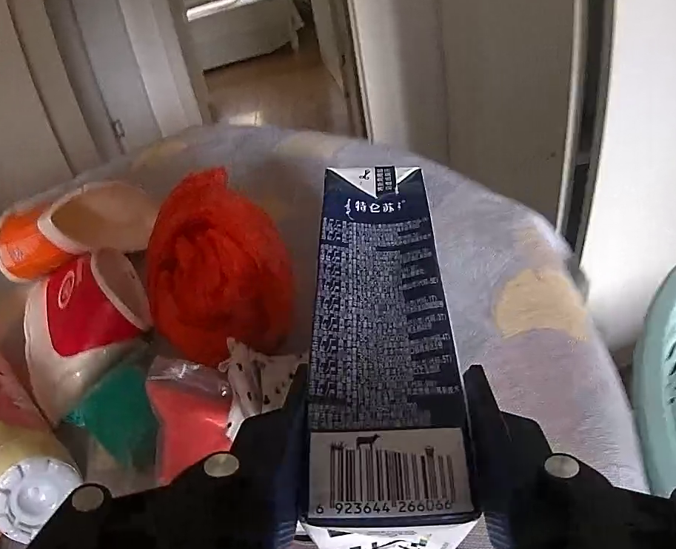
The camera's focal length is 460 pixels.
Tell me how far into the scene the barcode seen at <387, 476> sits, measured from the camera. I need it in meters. Maybe 0.088 m.
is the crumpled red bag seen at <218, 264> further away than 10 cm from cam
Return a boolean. true
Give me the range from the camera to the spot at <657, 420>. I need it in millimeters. It's 146 mm away.
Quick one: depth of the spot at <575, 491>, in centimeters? Depth: 6.2 cm.
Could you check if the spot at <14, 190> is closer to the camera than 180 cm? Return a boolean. true
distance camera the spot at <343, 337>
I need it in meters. About 0.114 m.
